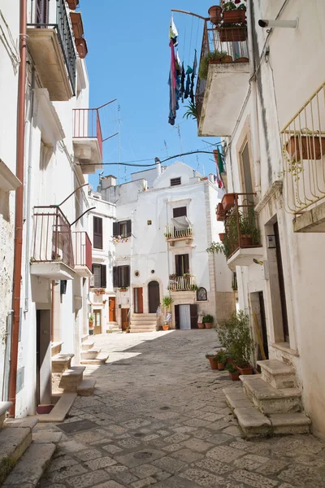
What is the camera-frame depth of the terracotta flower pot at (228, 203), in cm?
780.1
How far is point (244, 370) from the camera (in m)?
7.688
